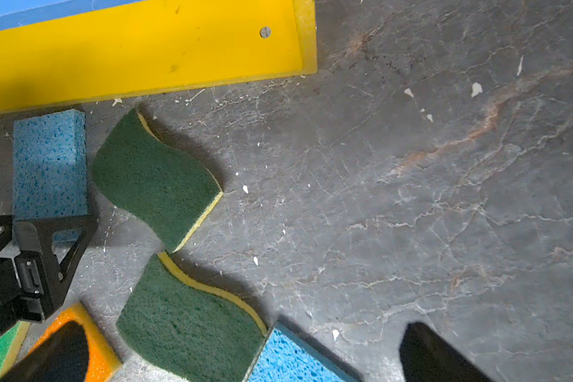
Q: In the robot's view, is the green sponge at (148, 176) narrower than 30 millimetres? Return a boolean.
A: false
Q: If we moved the green sponge instead of the camera, which way sideways would it need to go to be horizontally centred in the photo?
A: right
